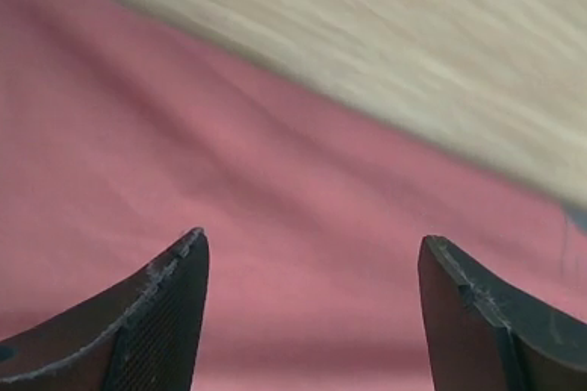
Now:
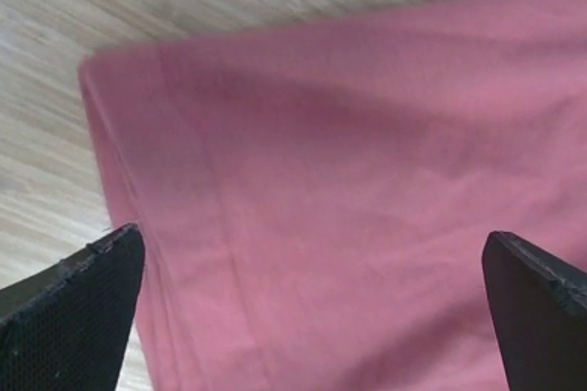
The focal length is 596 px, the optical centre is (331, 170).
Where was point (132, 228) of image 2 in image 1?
on the gripper
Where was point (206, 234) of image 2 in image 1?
hidden
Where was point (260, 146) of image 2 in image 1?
hidden
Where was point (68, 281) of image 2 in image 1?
on the gripper
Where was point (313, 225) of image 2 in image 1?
hidden
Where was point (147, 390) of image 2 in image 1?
out of view
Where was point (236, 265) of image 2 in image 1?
out of view
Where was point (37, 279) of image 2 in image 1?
on the gripper
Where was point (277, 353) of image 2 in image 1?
out of view
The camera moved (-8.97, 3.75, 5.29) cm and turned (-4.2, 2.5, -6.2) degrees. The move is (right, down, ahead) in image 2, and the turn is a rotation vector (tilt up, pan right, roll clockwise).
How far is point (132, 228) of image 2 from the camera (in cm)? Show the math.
Match in image 1: it moves with the camera, so can't triangulate
Depth ≈ 14.7 cm
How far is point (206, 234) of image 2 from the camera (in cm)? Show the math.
Match in image 1: hidden, so can't triangulate
Depth ≈ 19.8 cm
